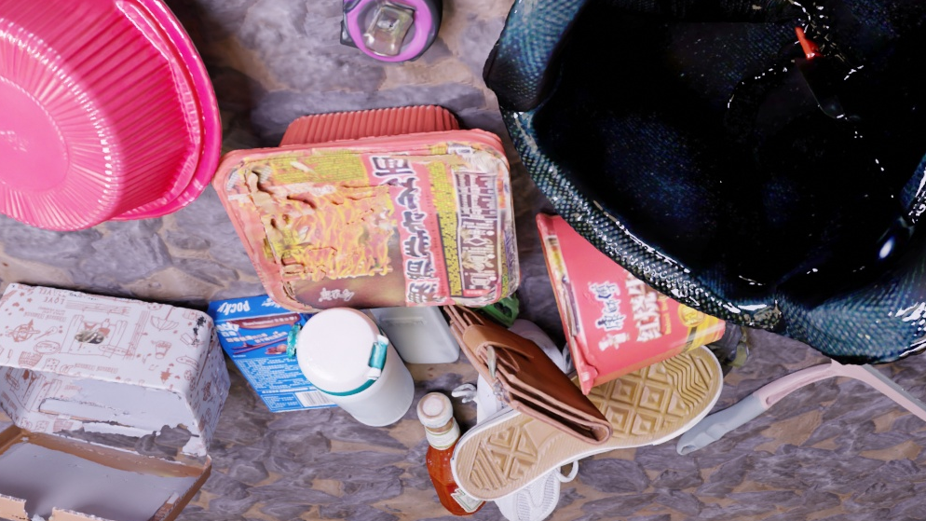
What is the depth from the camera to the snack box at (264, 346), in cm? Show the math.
Opposite edges: (253, 296), (286, 411)
True size across the view ≈ 10.8 cm
Apparent size = √((286 − 253)² + (411 − 296)²) = 120 px
Focal length ≈ 850 px
Distance from the camera = focal length × true size / apparent size = 850 × 10.8 / 120 = 76.5 cm
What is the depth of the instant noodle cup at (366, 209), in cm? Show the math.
Opposite edges: (217, 196), (512, 196)
True size across the view ≈ 20.1 cm
Apparent size = 512 − 217 = 295 px
Distance from the camera = focal length × true size / apparent size = 850 × 20.1 / 295 = 57.9 cm
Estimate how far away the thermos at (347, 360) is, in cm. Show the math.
Opposite edges: (309, 318), (404, 414)
True size across the view ≈ 10.8 cm
Apparent size = √((404 − 309)² + (414 − 318)²) = 135 px
Distance from the camera = focal length × true size / apparent size = 850 × 10.8 / 135 = 68.0 cm
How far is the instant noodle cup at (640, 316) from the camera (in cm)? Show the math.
Opposite edges: (541, 213), (609, 381)
True size across the view ≈ 13.2 cm
Apparent size = √((609 − 541)² + (381 − 213)²) = 181 px
Distance from the camera = focal length × true size / apparent size = 850 × 13.2 / 181 = 62.0 cm
